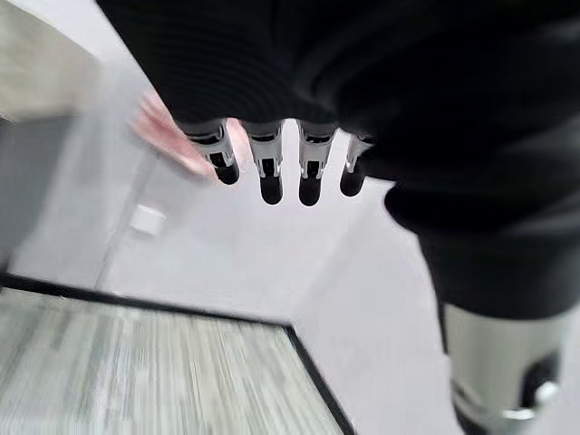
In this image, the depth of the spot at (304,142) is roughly seventeen centimetres.
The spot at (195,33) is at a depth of seven centimetres.
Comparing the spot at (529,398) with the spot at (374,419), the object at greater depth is the spot at (374,419).
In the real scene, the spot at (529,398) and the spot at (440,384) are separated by seventy-nine centimetres, point to point.
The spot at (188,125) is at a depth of twelve centimetres.
